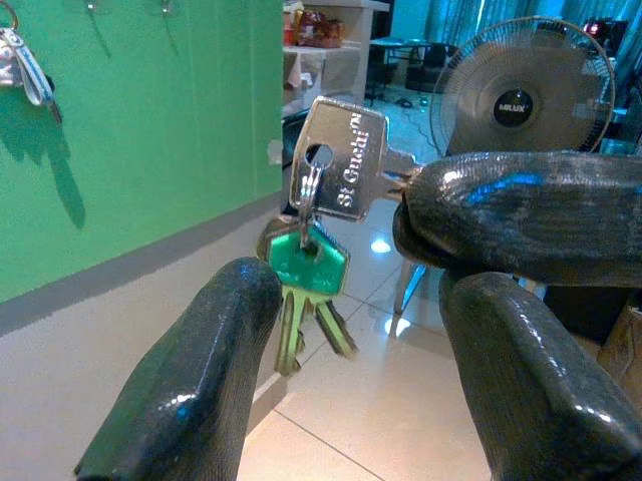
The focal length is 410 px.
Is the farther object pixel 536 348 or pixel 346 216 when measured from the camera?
pixel 346 216

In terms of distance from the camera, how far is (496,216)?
0.291 ft

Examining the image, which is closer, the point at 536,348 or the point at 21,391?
the point at 536,348

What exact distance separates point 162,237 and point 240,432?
0.561 meters

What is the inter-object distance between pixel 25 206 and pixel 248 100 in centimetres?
34.9

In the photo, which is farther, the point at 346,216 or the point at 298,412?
the point at 298,412

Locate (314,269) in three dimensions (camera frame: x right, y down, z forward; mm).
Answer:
(-3, 7, 104)

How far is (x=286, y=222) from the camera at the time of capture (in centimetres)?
10.3

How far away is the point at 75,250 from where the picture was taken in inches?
19.02

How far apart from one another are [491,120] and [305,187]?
1177mm

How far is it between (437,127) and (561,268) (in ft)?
3.971

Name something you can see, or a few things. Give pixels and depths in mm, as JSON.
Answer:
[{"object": "standing fan", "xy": [527, 95], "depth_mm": 1067}, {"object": "keys", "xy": [331, 210], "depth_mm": 95}]

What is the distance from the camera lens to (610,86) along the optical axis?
0.977 m

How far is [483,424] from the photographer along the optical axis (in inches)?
3.16

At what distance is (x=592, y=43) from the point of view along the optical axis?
0.986m

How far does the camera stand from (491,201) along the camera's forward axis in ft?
0.290

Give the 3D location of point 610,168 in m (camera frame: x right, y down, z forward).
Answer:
(0.063, -0.016, 0.088)

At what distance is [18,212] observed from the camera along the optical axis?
1.378 ft
